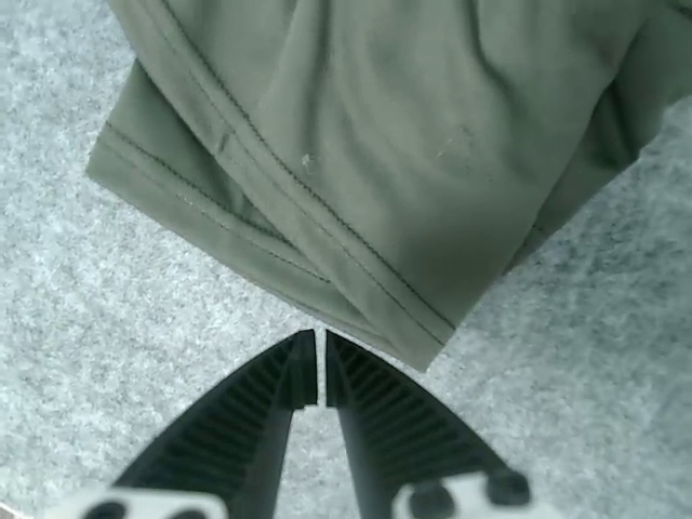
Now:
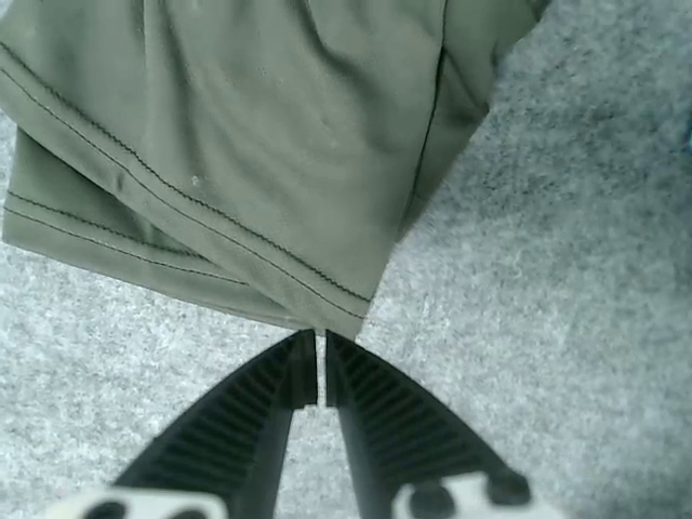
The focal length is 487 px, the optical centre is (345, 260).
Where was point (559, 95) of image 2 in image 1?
out of view
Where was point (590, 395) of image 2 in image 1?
[664, 484]
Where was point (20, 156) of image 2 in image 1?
[129, 89]
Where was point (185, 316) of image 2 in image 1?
[247, 299]
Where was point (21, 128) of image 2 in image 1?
[139, 61]
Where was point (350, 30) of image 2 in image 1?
[515, 43]
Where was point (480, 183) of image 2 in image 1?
[604, 233]
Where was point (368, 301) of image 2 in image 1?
[453, 328]
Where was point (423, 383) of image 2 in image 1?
[485, 430]
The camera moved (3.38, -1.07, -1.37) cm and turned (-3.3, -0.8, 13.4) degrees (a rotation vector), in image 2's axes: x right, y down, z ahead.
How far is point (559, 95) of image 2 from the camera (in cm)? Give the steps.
Match in image 1: out of view, so can't triangulate
Depth: about 16.2 cm
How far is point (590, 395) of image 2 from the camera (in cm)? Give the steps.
Match in image 1: (664, 484)
Lens distortion: small
Corrected for the turn = (664, 484) rotated by (3.3, 0.8, -13.4) degrees = (707, 374)
Parallax in x = 707 - 590 = 117 px
Pixels from centre = 707 - 345 = 362 px
Depth = (focal length * move right - pixels from centre * move ahead) / parallax = (487 * 3.38 - 362 * (-1.37)) / 117 = (1646.06 - (-495.94)) / 117 = 2142 / 117 = 18.3 cm
